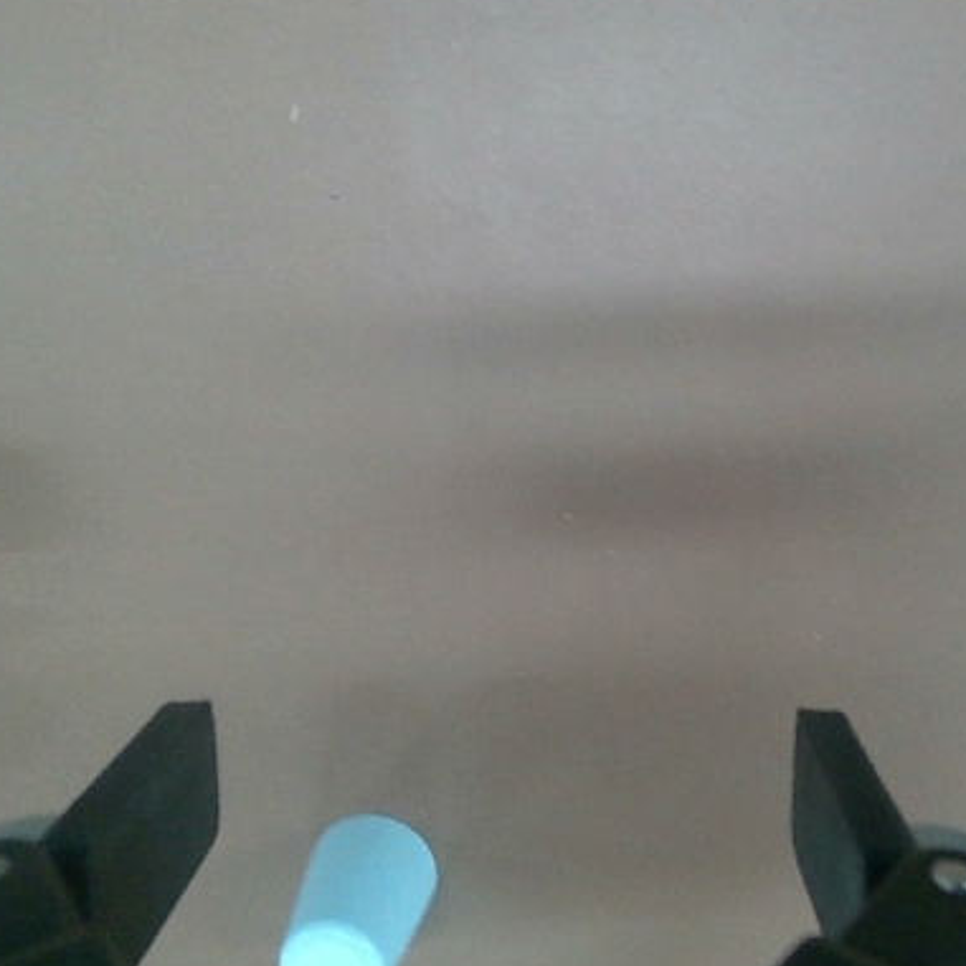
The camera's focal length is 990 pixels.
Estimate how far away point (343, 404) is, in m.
0.540
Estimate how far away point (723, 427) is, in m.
0.529
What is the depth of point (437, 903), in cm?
58.9
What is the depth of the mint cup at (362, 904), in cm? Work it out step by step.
Real span ≈ 6.7 cm
Edges: (303, 885), (419, 923)
Apparent span = √((419 − 303)² + (923 − 885)²) = 122 px
Depth = focal length × real span ÷ apparent span = 990 × 6.7 ÷ 122 = 54.4 cm
